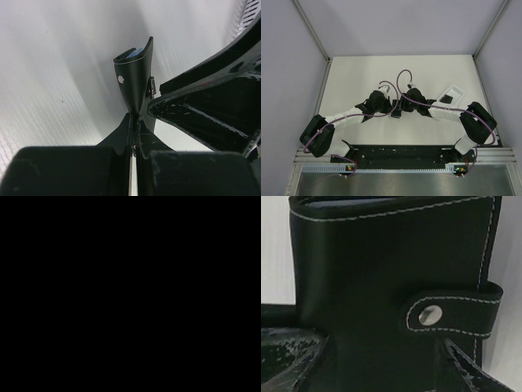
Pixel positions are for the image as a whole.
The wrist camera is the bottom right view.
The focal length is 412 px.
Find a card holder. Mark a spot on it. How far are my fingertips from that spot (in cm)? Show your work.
Where the fingertips would meet: at (385, 346), depth ≈ 14.9 cm
Card holder: at (376, 260), depth ≈ 14.5 cm
Ahead = object depth - fingertip depth = 14.5 - 14.9 = -0.4 cm
Right of the fingertips ≈ -0.3 cm
Down from the fingertips ≈ -3.1 cm
Total distance = sqrt(ahead^2 + right^2 + down^2) = sqrt((-0.4)^2 + (-0.3)^2 + (-3.1)^2) = 3.1 cm
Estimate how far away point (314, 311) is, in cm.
15.1
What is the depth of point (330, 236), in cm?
13.4
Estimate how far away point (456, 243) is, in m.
0.151
